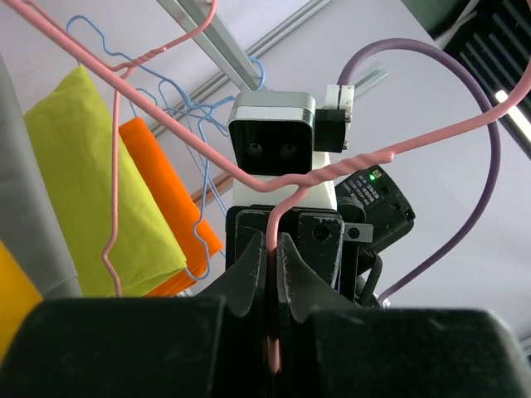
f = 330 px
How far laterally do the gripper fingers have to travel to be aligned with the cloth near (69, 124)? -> 11 in to the left
